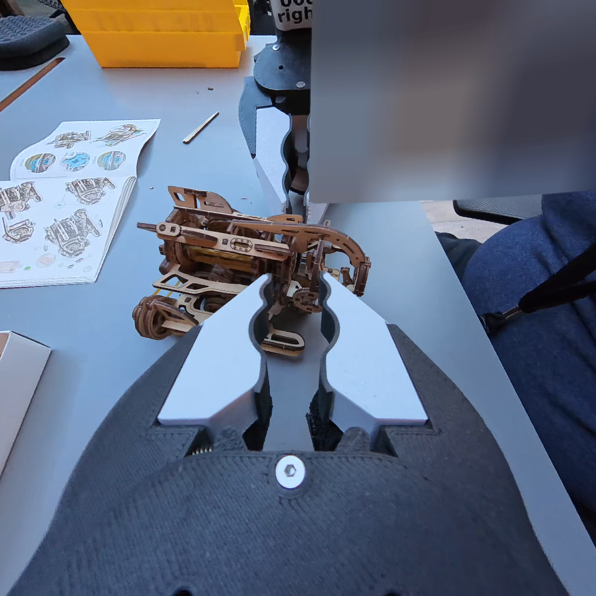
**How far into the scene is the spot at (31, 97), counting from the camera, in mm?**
approx. 412mm

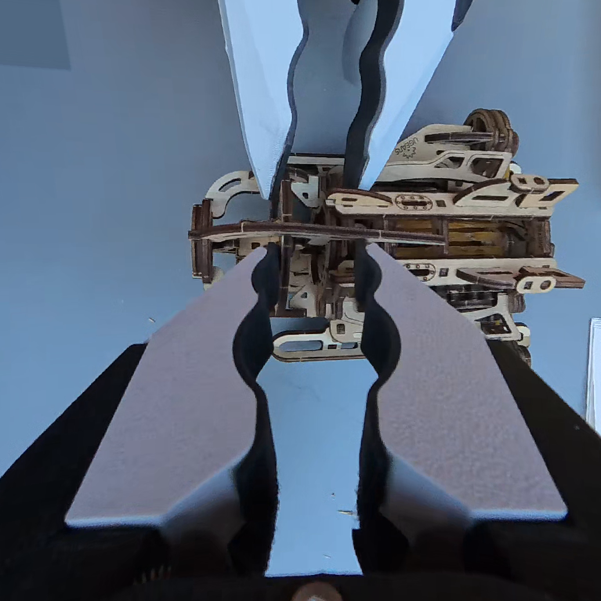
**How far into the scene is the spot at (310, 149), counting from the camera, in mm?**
approx. 230mm

